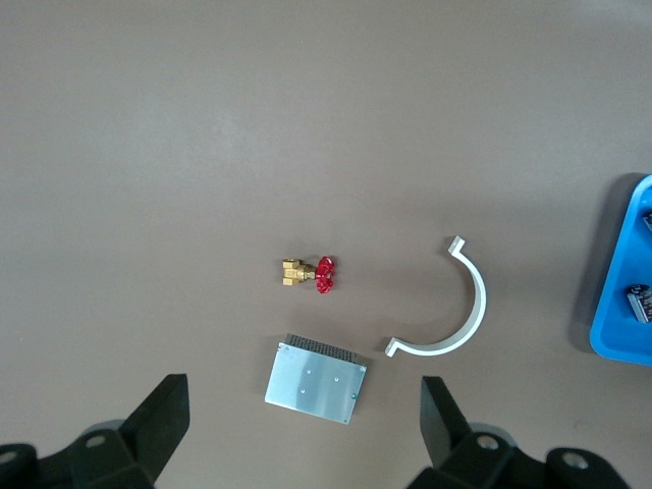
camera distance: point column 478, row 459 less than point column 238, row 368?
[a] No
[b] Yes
b

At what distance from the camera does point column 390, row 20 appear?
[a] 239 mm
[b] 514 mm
b

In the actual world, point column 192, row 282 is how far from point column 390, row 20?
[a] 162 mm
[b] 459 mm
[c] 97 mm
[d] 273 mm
b

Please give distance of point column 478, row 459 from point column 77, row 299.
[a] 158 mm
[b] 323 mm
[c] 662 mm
c

